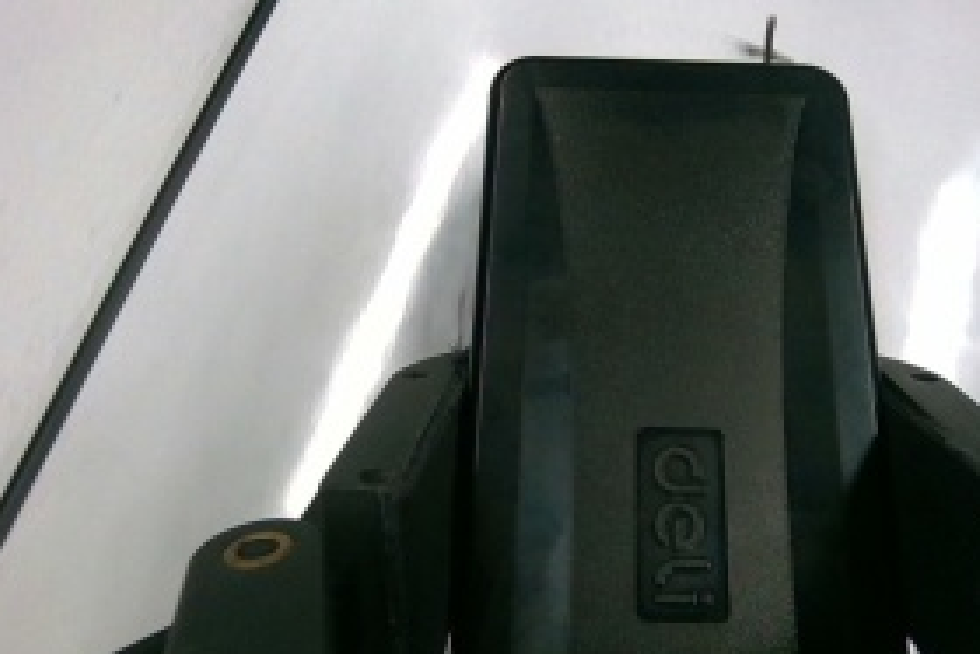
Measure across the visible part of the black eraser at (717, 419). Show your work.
Actual size ~ 4.3 cm
Edge pixels: (470, 419), (876, 419)
Size in pixels = 876 - 470 = 406 px
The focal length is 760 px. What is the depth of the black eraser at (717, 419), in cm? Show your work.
Distance = focal length * actual size / size in pixels = 760 * 4.3 / 406 = 8.0 cm
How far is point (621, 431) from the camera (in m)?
0.08
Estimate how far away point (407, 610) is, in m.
0.07
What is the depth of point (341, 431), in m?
0.12
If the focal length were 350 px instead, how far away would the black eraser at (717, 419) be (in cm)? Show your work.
Distance = focal length * actual size / size in pixels = 350 * 4.3 / 406 = 3.7 cm
